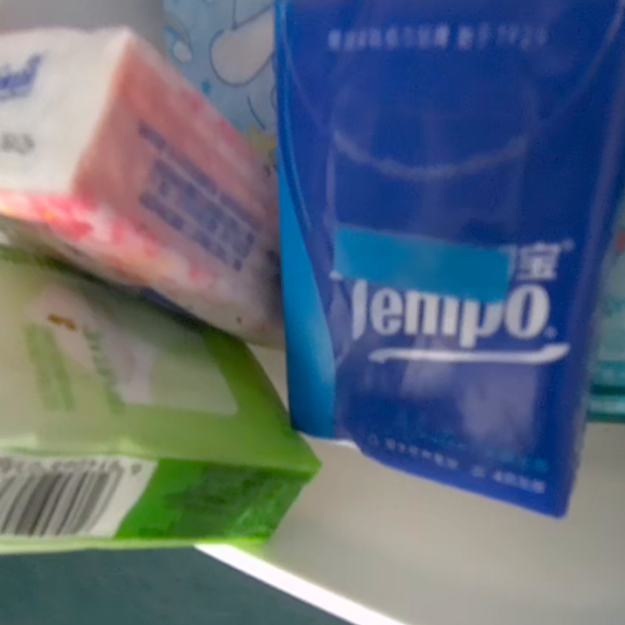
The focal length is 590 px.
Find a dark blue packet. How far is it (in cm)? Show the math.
Location: (461, 99)
Edge pixels: (280, 172), (610, 240)
Span in pixels = sqrt((610 - 280)^2 + (240 - 172)^2) = 337 px
Real span ≈ 5.0 cm
Depth = focal length * real span / span in pixels = 590 * 5.0 / 337 = 8.8 cm
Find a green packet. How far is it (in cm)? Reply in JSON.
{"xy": [52, 420], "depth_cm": 8.3}
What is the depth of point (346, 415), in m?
0.106
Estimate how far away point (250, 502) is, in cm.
10.7
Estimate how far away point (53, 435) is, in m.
0.082
